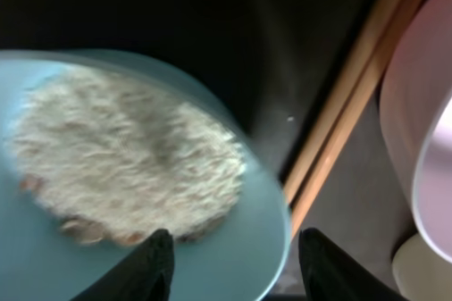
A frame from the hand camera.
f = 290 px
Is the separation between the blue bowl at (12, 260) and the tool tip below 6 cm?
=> no
